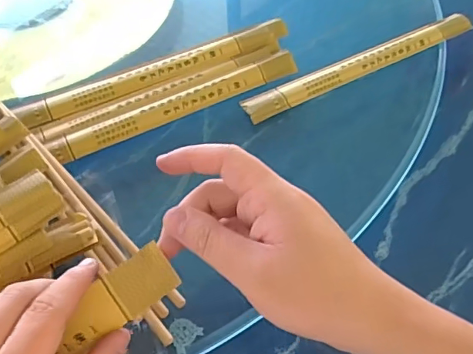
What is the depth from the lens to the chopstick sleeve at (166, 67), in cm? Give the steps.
Edges: (20, 120), (285, 27)
Real size across the view ~ 26.9 cm
Apparent size = sqrt((285 - 20)**2 + (120 - 27)**2) = 281 px
Focal length ~ 480 px
Distance = focal length * real size / apparent size = 480 * 26.9 / 281 = 46.0 cm
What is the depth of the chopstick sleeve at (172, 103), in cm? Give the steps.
Edges: (54, 154), (294, 60)
Real size across the view ~ 23.6 cm
Apparent size = sqrt((294 - 54)**2 + (154 - 60)**2) = 258 px
Distance = focal length * real size / apparent size = 480 * 23.6 / 258 = 43.9 cm
